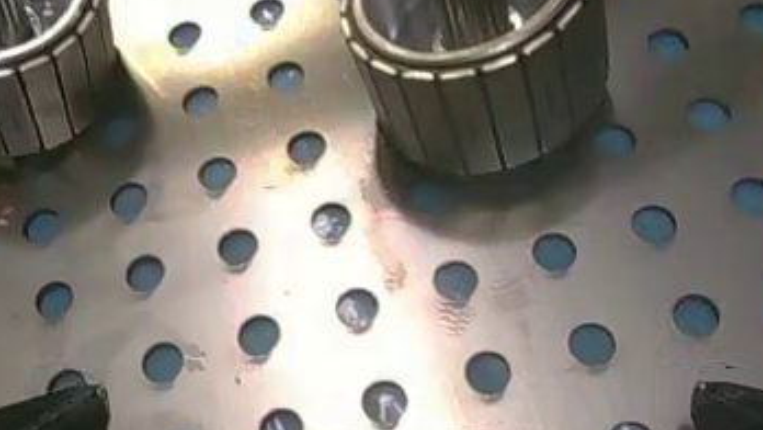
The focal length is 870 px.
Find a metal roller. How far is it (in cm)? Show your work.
Position in the image: (472, 5)
Edges: (348, 44), (604, 21)
Span in pixels = √((604 − 348)² + (44 − 21)²) = 257 px
Real span ≈ 3.3 cm
Depth = focal length × real span / span in pixels = 870 × 3.3 / 257 = 11.2 cm
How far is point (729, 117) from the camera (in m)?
0.123
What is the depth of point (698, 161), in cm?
12.1
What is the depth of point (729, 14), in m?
0.129
